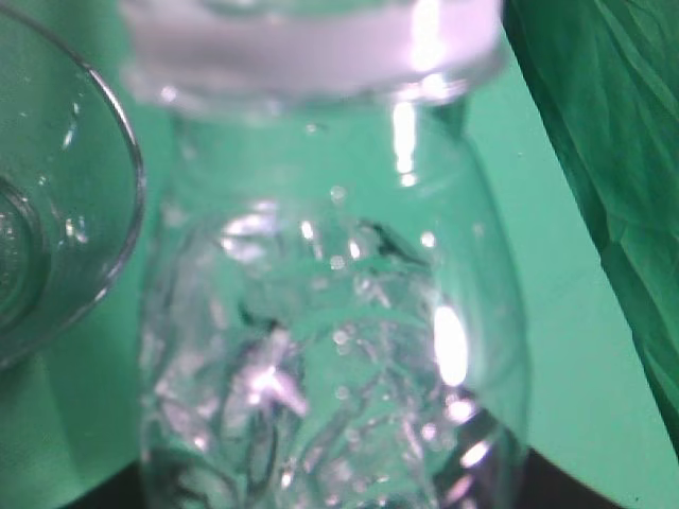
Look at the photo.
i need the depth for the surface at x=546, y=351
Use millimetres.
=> 309
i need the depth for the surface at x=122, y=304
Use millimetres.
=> 194
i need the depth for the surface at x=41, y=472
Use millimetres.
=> 162
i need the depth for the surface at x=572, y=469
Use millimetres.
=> 292
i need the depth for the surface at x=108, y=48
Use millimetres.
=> 216
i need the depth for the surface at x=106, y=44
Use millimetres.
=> 217
